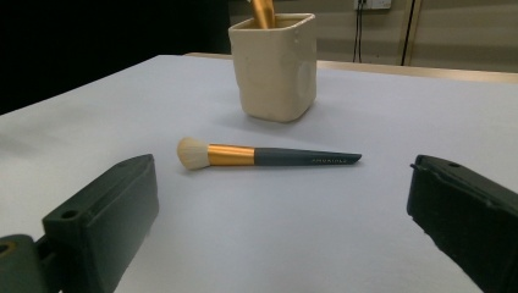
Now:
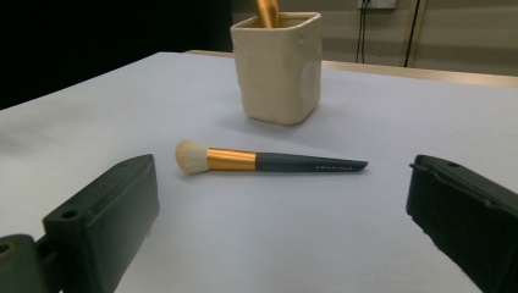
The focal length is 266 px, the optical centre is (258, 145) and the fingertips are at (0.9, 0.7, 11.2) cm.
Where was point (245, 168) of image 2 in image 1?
[244, 162]
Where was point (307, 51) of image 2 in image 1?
[302, 51]
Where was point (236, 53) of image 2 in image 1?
[234, 53]
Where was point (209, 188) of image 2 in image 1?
[210, 183]
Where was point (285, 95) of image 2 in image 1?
[282, 93]
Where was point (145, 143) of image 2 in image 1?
[148, 142]
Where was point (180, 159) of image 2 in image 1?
[182, 155]
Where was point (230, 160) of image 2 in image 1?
[230, 155]
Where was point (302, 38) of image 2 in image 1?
[297, 38]
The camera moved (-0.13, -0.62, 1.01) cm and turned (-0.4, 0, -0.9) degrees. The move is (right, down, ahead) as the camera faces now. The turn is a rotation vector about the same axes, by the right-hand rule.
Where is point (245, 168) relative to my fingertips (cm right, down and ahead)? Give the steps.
In image 1: (244, 162)
Lens distortion: small
Without the rotation = (244, 162) rotated by (0.4, 0, 0.9) degrees = (244, 160)
Disparity in y = 160 - 168 = -8 px, too small to triangulate
Depth ≈ 24.7 cm
Right of the camera = (x - centre x) · depth / focal length = (245 - 258) · 24.7 / 266 = -1.2 cm
Down from the camera = (y - centre y) · depth / focal length = (168 - 145) · 24.7 / 266 = 2.1 cm
Offset = (right, down, depth) - fingertips = (-1.2, 2.1, 24.7) - (0.9, 0.7, 11.2) = (-2.1, 1.4, 13.5) cm
Between the fingers? no
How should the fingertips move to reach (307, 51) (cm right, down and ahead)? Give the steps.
In image 1: (302, 51)
Lens distortion: small
Without the rotation = (302, 51) rotated by (0.4, 0, 0.9) degrees = (304, 50)
Disparity in x = 304 - 307 = -3 px, too small to triangulate
Depth ≈ 26.9 cm
Right of the camera = (x - centre x) · depth / focal length = (307 - 258) · 26.9 / 266 = 5.0 cm
Down from the camera = (y - centre y) · depth / focal length = (51 - 145) · 26.9 / 266 = -9.5 cm
Offset = (right, down, depth) - fingertips = (5.0, -9.5, 26.9) - (0.9, 0.7, 11.2) = (4.1, -10.2, 15.7) cm
Between the fingers? no
